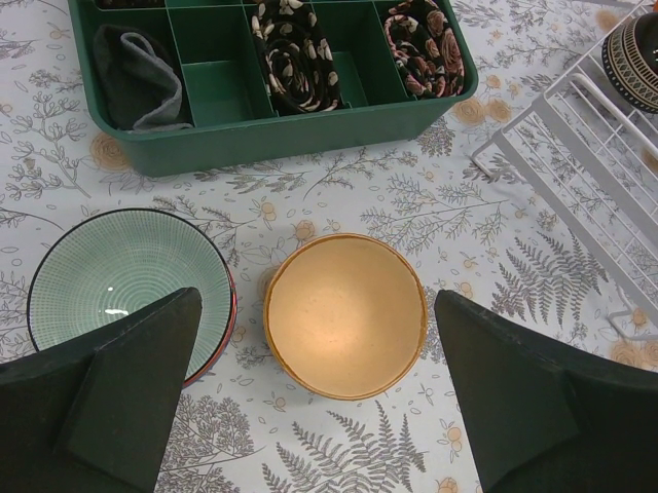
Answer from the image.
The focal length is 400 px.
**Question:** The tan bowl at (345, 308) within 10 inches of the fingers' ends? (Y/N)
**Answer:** Y

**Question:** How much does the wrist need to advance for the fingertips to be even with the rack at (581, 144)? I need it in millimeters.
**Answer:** 192 millimeters.

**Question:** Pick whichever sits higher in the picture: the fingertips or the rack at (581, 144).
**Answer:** The rack at (581, 144) is higher in the picture.

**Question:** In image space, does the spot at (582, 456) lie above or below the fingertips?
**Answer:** The spot at (582, 456) appears below the fingertips in the photo.

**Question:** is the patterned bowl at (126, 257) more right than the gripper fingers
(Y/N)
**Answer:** N

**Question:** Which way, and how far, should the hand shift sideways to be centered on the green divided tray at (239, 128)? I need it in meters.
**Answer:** For the green divided tray at (239, 128): 0.057 meters to the left.

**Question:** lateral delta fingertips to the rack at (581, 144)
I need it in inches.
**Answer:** Looks like 8.3 inches to the right.

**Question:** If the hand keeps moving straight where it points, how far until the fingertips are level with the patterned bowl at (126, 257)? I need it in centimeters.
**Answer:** The patterned bowl at (126, 257): 8.4 centimeters.

